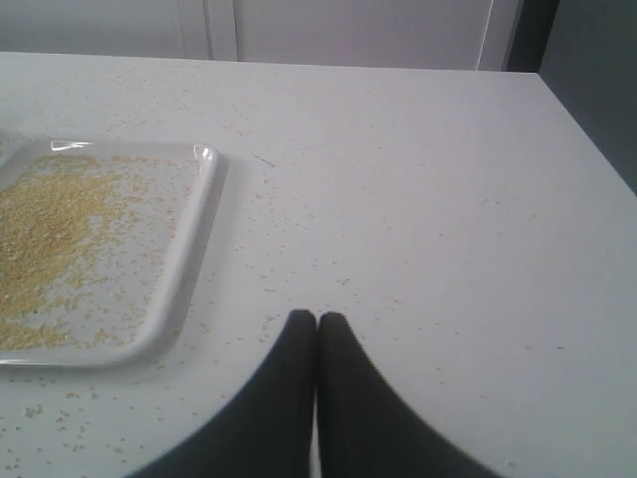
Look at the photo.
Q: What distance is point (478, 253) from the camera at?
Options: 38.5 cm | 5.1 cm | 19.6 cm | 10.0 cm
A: 38.5 cm
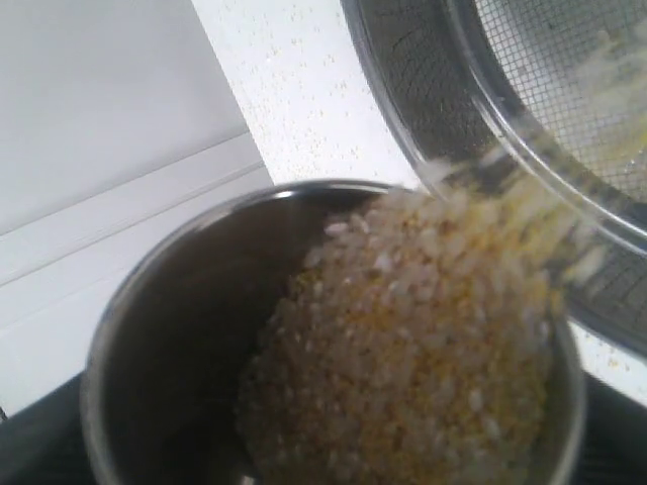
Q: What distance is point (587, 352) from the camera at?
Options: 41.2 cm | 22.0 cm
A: 22.0 cm
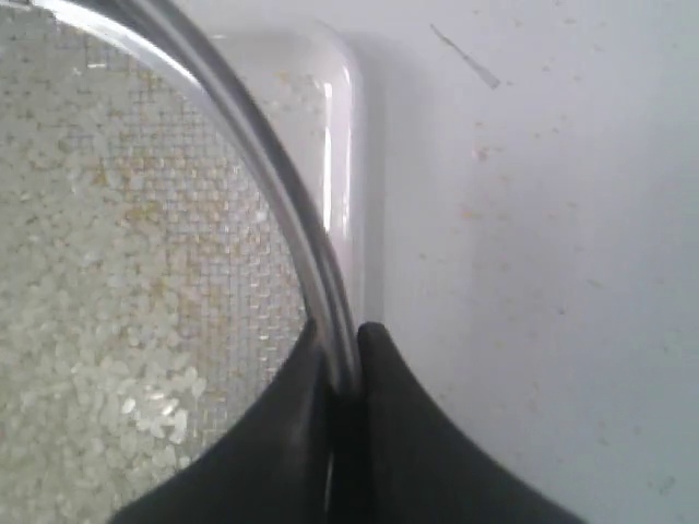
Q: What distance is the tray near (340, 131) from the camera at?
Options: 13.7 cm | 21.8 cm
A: 21.8 cm
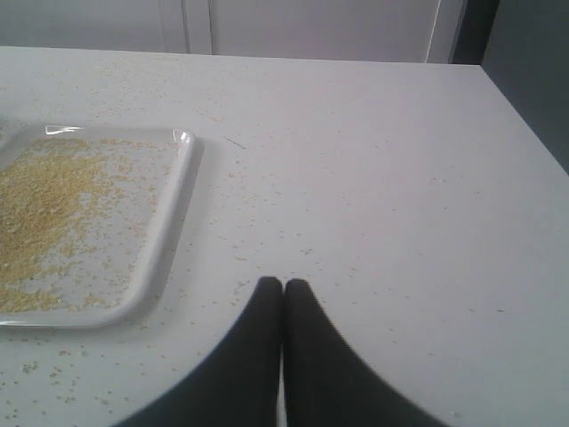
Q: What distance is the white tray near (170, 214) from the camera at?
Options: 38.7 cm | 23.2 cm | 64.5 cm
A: 38.7 cm
